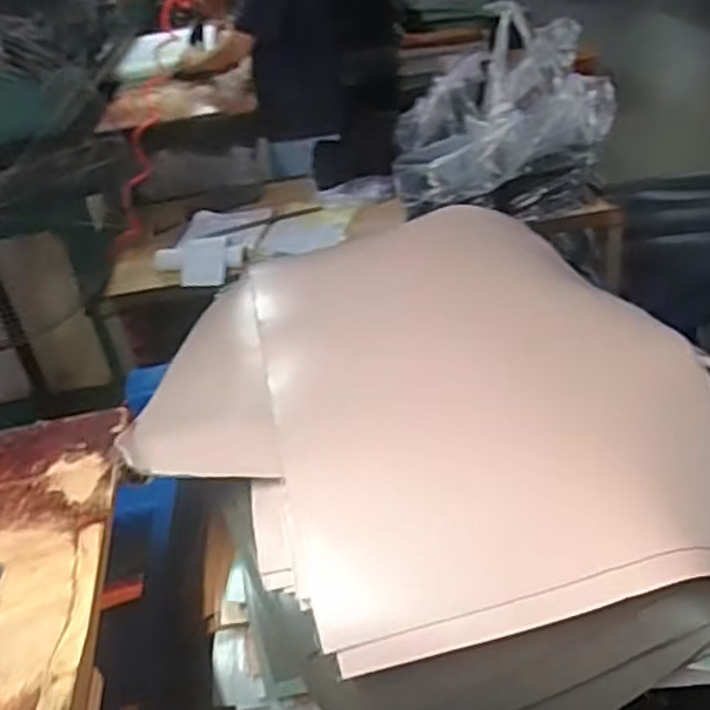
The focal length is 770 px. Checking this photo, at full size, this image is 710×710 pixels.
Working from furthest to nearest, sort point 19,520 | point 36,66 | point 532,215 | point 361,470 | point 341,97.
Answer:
point 341,97
point 532,215
point 36,66
point 361,470
point 19,520

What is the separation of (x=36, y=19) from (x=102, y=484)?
3.770 feet

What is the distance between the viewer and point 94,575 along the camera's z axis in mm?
747

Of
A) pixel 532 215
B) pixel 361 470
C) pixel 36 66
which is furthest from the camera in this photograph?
pixel 532 215

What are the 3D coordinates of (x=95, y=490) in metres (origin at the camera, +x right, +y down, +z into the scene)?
(-0.290, 0.152, 0.859)

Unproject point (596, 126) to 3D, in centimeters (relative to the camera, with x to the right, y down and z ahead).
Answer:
(52.7, -49.8, 169.7)

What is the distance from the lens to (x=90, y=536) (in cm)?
79.3

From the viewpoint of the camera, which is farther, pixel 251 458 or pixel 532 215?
pixel 532 215

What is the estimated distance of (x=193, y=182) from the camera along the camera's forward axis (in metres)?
2.247

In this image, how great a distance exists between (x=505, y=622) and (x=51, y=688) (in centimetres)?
44.4

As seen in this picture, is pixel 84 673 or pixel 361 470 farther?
pixel 361 470

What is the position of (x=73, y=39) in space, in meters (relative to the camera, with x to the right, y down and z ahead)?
(-0.570, -0.639, 1.600)

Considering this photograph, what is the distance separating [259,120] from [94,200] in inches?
21.69

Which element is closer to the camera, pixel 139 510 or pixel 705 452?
pixel 705 452

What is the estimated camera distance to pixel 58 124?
160.2cm

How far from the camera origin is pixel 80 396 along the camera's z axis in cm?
205.2

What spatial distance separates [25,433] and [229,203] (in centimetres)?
142.1

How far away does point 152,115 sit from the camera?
2158 mm

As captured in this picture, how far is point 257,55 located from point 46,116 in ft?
2.549

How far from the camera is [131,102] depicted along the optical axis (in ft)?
7.125

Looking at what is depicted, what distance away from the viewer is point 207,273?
1758mm

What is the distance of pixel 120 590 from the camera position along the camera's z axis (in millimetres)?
1104

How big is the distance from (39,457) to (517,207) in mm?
1232
